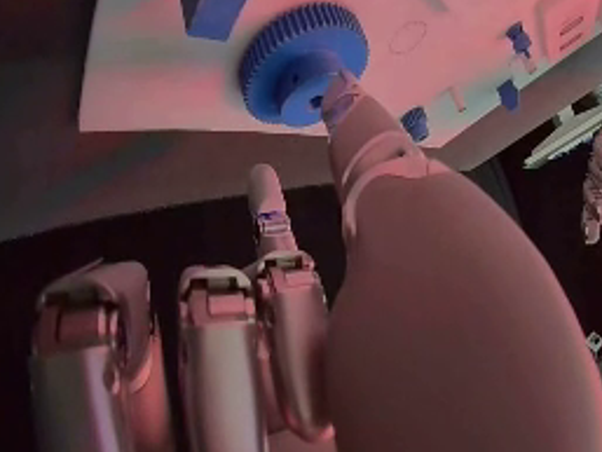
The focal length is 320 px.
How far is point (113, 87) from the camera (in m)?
0.097
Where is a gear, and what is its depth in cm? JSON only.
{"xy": [303, 62], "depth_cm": 11.9}
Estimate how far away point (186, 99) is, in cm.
12.6
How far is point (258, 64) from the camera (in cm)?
11.4
